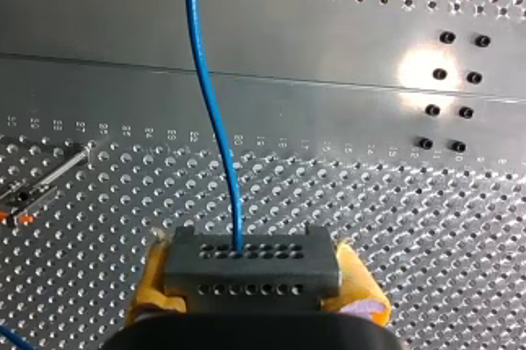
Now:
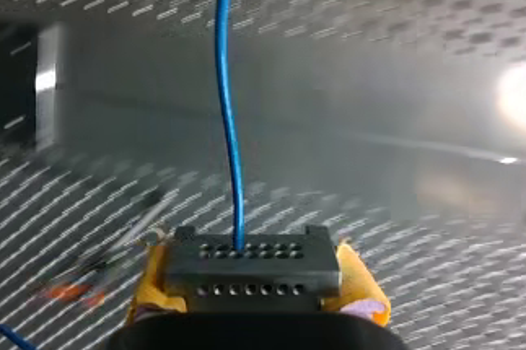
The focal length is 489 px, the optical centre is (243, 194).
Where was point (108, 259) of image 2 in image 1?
[25, 201]
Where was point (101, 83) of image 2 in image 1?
[3, 43]
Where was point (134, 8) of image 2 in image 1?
out of view
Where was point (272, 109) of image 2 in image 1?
[176, 58]
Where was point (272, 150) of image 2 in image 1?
[180, 98]
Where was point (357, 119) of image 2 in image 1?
[255, 63]
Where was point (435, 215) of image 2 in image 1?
[332, 147]
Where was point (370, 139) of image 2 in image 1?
[269, 80]
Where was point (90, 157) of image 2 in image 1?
out of view
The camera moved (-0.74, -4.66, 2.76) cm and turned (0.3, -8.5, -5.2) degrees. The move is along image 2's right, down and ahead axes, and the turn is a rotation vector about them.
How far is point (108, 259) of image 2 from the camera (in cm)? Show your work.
Match in image 1: (25, 201)
Lens distortion: small
Without the rotation = (25, 201) rotated by (-0.3, 8.5, 5.2) degrees = (107, 188)
Parallax in y = 188 - 259 = -71 px
Pixels from centre = 188 - 194 = -6 px
Depth = (focal length · move down - pixels from centre · move ahead) / parallax = (489 · (-4.66) - (-6) · 2.76) / (-71) = (-2278.74 - (-16.56)) / (-71) = -2262.18 / (-71) = 31.9 cm
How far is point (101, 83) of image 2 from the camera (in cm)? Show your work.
Match in image 1: (3, 43)
Lens distortion: small
Without the rotation = (3, 43) rotated by (-0.3, 8.5, 5.2) degrees = (101, 37)
Parallax in y = 37 - 83 = -46 px
Pixels from centre = 37 - 194 = -157 px
Depth = (focal length · move down - pixels from centre · move ahead) / parallax = (489 · (-4.66) - (-157) · 2.76) / (-46) = (-2278.74 - (-433.32)) / (-46) = -1845.42 / (-46) = 40.1 cm
